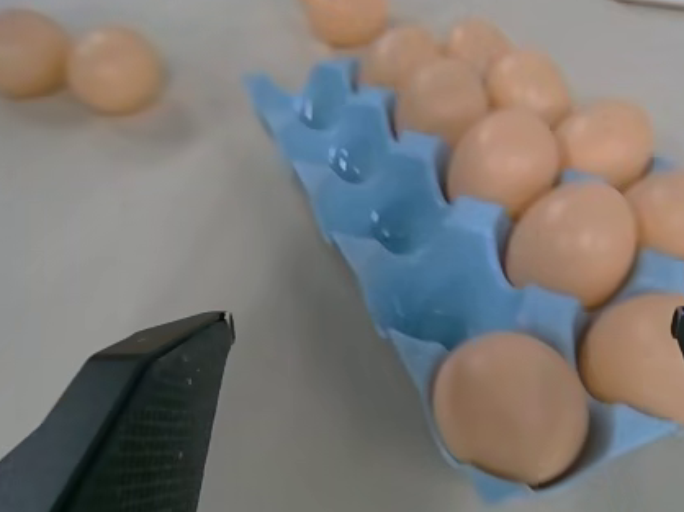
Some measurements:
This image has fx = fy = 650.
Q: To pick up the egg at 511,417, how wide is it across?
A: ~44 millimeters
